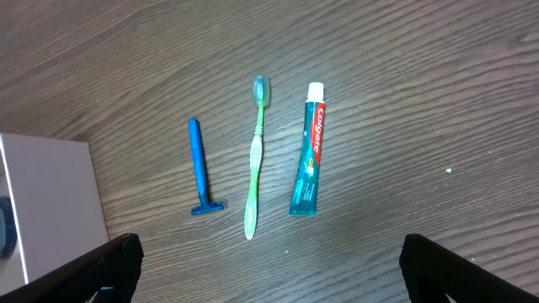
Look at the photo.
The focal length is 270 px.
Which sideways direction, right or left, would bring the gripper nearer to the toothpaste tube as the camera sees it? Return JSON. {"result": "right"}
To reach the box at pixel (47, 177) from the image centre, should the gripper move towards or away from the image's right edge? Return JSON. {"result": "away from"}
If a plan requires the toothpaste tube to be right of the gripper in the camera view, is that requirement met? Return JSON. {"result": "yes"}
